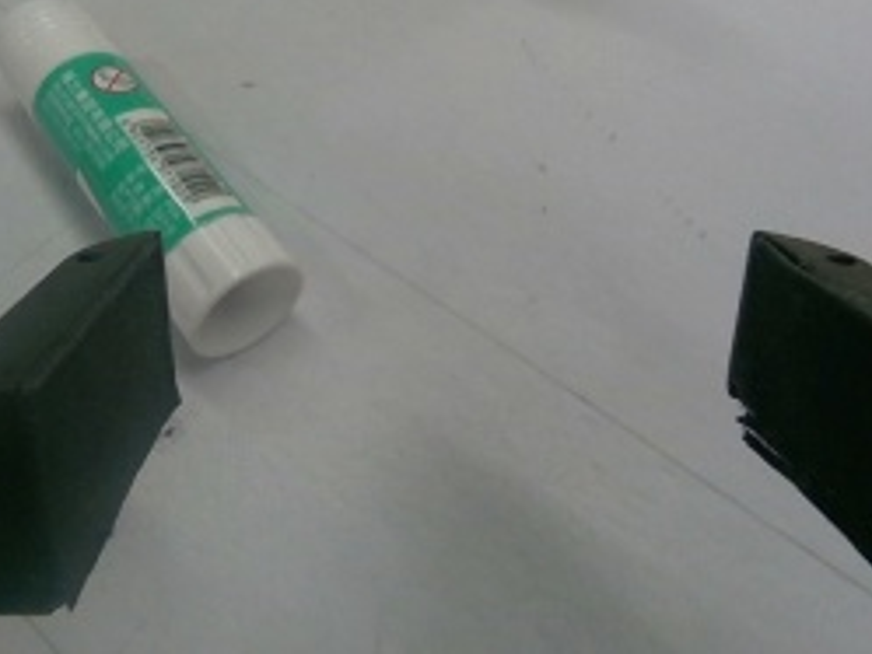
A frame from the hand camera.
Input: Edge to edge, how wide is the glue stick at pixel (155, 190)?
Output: Probably around 0.022 meters.
